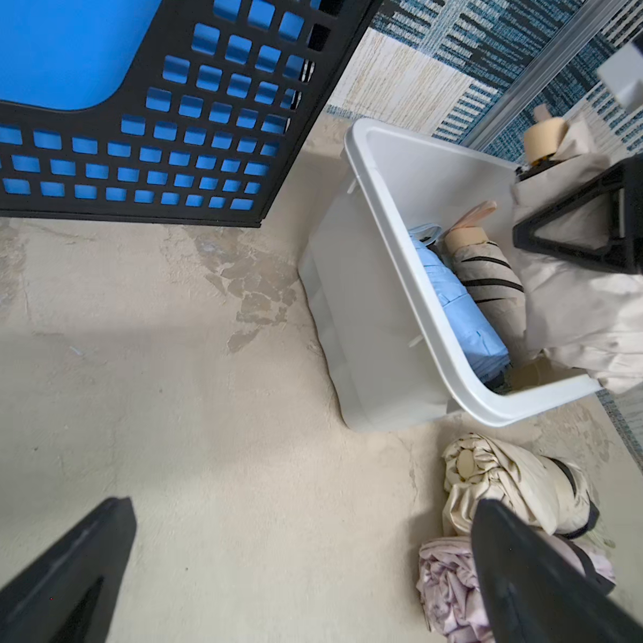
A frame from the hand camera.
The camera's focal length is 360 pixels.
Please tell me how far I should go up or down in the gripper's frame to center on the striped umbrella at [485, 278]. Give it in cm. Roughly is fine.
It's 6 cm down in the gripper's frame.
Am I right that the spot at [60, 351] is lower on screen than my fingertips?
No.
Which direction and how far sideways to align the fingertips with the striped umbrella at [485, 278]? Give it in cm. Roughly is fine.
Looks like 19 cm to the right.
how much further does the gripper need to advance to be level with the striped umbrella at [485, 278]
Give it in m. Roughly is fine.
0.30 m in the pointing direction.
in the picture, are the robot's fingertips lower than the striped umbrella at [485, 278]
Yes.
